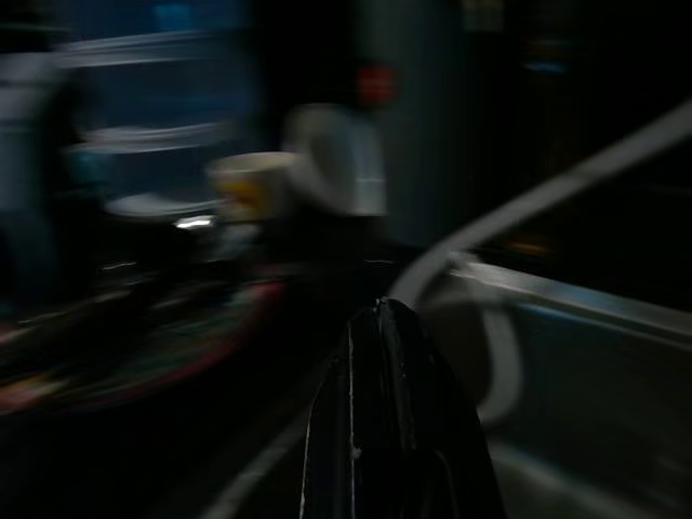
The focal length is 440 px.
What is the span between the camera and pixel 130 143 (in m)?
0.514

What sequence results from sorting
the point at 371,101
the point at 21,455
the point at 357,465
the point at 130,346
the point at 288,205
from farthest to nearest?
the point at 288,205
the point at 371,101
the point at 130,346
the point at 21,455
the point at 357,465

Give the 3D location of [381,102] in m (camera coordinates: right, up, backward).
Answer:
(0.031, 0.131, -0.380)

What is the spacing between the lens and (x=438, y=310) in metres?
0.397

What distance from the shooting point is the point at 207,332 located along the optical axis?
0.292 metres

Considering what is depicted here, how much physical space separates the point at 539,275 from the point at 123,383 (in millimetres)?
342

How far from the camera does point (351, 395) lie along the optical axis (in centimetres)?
7.2

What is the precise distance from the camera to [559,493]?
402mm

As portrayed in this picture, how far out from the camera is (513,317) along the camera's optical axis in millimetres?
392

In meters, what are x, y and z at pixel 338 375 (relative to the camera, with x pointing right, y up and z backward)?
(-0.001, -0.022, -0.078)

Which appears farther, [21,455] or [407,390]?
[21,455]

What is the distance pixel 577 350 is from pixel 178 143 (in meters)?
0.472

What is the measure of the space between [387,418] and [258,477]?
219 millimetres

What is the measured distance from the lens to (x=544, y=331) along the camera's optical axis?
381 millimetres

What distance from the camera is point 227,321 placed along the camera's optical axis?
301 millimetres

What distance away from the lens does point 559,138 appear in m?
0.357

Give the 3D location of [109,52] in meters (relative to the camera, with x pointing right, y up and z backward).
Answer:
(-0.260, 0.219, -0.474)

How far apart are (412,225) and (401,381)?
35.2cm

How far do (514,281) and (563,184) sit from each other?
0.369 ft

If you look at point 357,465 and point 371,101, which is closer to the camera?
point 357,465

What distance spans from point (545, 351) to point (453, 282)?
3.97 inches

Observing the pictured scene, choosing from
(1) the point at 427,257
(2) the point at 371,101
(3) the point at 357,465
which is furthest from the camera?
(2) the point at 371,101

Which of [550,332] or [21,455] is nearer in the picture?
[21,455]
